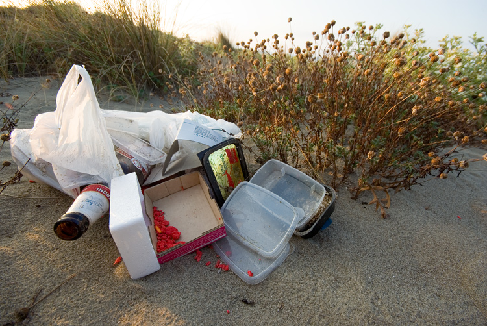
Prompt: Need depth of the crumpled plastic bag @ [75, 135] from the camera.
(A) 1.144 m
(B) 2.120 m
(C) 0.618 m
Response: C

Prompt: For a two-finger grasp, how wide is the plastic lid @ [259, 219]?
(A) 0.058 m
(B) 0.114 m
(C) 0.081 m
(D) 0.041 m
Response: B

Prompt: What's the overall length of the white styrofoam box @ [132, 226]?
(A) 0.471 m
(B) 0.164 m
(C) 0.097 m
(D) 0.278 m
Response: B

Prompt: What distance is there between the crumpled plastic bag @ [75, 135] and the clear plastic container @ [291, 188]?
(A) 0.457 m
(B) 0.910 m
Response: A

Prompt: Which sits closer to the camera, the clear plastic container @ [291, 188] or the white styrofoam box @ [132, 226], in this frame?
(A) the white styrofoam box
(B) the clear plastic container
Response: A

